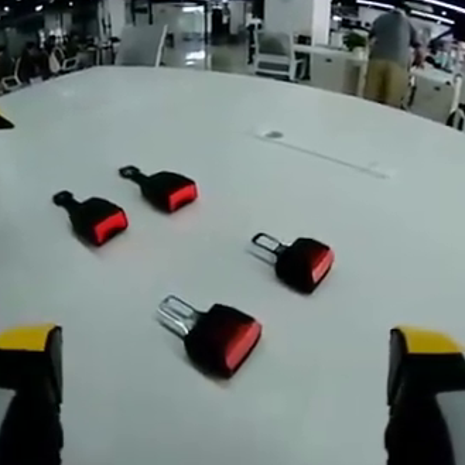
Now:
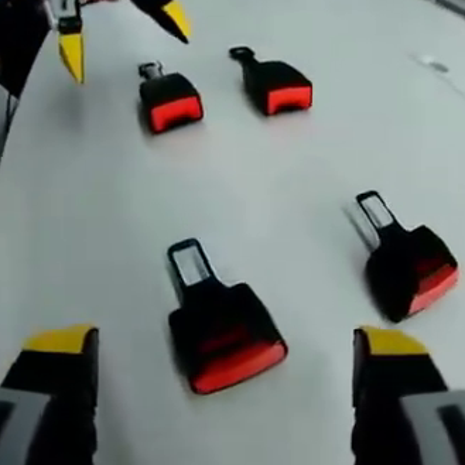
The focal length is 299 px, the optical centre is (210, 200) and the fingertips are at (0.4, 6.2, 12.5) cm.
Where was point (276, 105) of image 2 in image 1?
[175, 203]
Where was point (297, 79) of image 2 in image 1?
[183, 181]
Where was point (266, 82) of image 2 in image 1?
[162, 189]
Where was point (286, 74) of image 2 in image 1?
[173, 179]
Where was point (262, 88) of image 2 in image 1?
[160, 194]
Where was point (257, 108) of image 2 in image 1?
[161, 208]
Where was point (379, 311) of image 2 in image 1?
[295, 291]
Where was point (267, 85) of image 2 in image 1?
[165, 191]
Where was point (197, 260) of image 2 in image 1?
[179, 304]
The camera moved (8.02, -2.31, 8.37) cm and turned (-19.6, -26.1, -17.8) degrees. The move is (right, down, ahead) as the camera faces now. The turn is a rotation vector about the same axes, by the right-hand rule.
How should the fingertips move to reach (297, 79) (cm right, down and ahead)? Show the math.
Same point in image 1: (183, 181)
Lens distortion: too large to triangulate
Estimated depth ≈ 24.3 cm
Right of the camera ≈ 7.8 cm
Down from the camera ≈ -10.7 cm
From the fingertips = (right, down, depth) - fingertips = (7.8, -10.7, 24.3) - (0.4, 6.2, 12.5) = (7.4, -16.9, 11.8) cm
Between the fingers? no
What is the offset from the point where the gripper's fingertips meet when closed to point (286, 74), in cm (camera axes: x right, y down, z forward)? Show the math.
Same point in image 1: (173, 179)
Lens distortion: too large to triangulate
Estimated depth ≈ 25.2 cm
Right of the camera ≈ 7.0 cm
Down from the camera ≈ -11.6 cm
From the fingertips = (right, down, depth) - fingertips = (7.0, -11.6, 25.2) - (0.4, 6.2, 12.5) = (6.6, -17.8, 12.7) cm
Between the fingers? no
